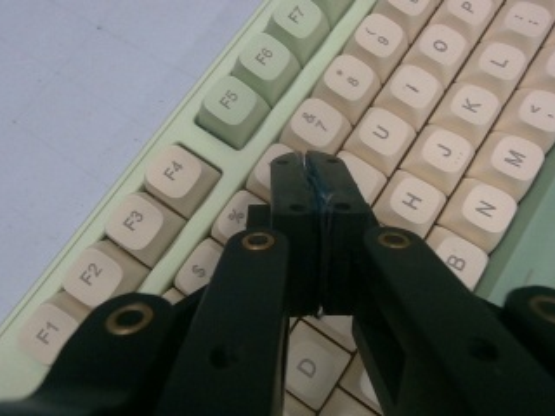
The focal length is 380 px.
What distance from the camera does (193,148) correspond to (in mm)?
126

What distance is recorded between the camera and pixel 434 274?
6.6 centimetres

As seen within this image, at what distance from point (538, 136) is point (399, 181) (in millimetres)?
46

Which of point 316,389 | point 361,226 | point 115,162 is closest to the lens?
point 361,226

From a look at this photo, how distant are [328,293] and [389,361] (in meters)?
0.020

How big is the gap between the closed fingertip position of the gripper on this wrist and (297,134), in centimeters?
2.0

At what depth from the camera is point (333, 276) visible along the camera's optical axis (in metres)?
0.084

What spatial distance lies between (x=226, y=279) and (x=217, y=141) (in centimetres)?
7.0

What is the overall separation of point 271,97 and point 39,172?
4.41 inches

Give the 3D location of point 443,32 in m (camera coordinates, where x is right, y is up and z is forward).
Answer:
(0.056, 0.059, 0.125)

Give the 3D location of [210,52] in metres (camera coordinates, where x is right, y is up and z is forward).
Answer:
(-0.031, 0.071, 0.173)

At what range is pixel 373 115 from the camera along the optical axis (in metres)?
0.119

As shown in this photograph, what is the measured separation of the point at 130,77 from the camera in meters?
0.175

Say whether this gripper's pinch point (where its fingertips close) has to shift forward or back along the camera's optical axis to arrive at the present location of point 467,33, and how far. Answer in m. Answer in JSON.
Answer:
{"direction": "forward", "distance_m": 0.019}

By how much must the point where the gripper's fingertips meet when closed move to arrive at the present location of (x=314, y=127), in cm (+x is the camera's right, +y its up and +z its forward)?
(0.5, 2.1, 1.0)

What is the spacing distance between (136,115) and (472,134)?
0.136 m

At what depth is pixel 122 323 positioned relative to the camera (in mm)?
61

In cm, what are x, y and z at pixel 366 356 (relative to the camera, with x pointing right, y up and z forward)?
(1.9, -3.1, 7.7)

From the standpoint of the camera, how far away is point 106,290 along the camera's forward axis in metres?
0.108

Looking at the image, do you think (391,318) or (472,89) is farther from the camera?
(472,89)

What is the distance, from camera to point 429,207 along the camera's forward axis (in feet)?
0.362

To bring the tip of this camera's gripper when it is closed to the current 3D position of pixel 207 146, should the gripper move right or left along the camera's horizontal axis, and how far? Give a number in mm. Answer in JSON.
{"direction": "left", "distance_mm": 30}

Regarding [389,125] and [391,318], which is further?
[389,125]

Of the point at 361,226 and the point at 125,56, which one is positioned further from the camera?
the point at 125,56

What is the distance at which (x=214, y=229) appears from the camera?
112mm

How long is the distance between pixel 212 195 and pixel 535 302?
8.9 cm

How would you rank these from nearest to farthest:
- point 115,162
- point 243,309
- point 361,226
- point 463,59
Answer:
1. point 243,309
2. point 361,226
3. point 463,59
4. point 115,162
